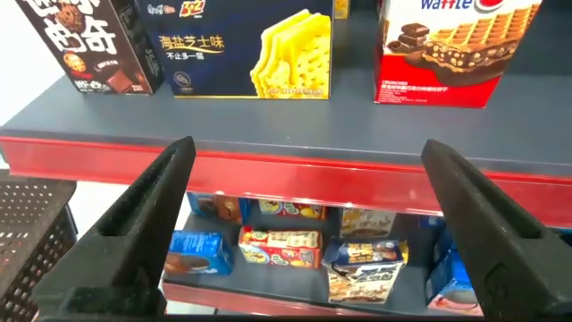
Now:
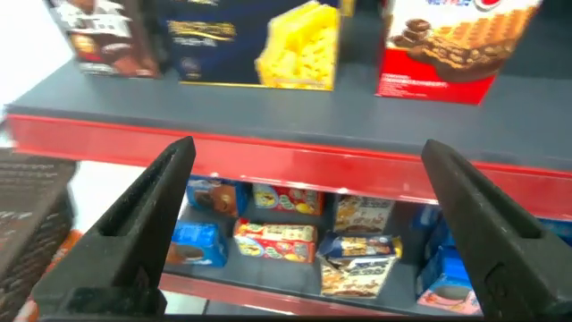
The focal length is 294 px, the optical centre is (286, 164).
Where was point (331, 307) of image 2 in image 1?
[339, 313]
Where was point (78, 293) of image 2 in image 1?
on the gripper
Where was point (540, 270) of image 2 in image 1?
on the gripper
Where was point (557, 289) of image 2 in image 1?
on the gripper
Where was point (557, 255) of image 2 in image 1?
on the gripper
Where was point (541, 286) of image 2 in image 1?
on the gripper
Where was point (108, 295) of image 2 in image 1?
on the gripper
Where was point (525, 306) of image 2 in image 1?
on the gripper
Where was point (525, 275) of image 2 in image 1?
on the gripper
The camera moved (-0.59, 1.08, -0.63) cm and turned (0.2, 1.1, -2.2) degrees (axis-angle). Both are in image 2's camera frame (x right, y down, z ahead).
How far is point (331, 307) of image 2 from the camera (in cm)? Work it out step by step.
Same point in image 1: (339, 313)
Lens distortion: small
With the camera's turn undone = (339, 313) rotated by (-0.2, -1.1, 2.2) degrees = (328, 316)
Parallax in y = 316 − 307 = 9 px, too small to triangulate
Estimated depth ≈ 45.5 cm
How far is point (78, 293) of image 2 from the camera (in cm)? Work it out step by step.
Same point in image 1: it moves with the camera, so can't triangulate
Estimated depth ≈ 6.1 cm
